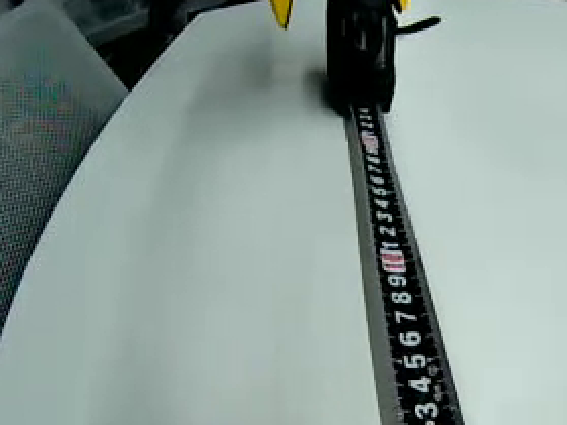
[request] Check whether the distance from the camera to point 474,220 exceeds 90 mm. (Y/N)
[reply] Y
[request] I'd like the distance from the camera to point 271,53. (in millimeters) Roughly is fine. Digits only.
[reply] 428
[request] please estimate depth for point 307,411
(in millimeters) Roughly is fine. Digits only.
[reply] 154
